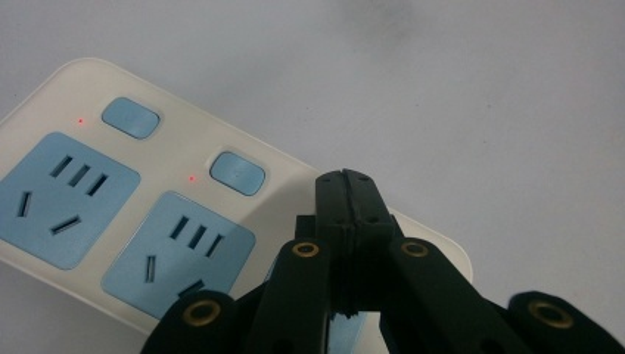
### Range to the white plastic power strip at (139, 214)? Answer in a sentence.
The white plastic power strip at (139, 214) is at a depth of 4 inches.

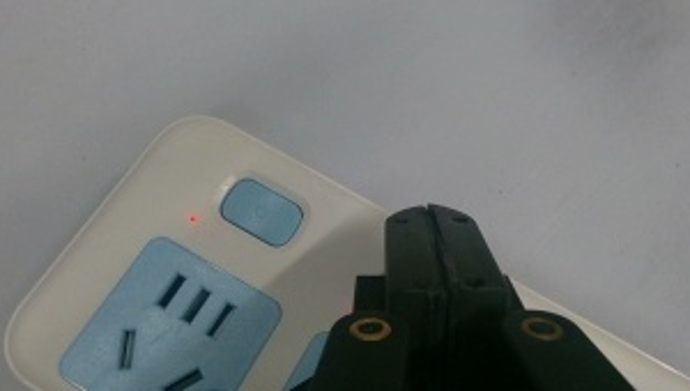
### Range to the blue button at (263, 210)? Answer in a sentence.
The blue button at (263, 210) is at a depth of 5 inches.

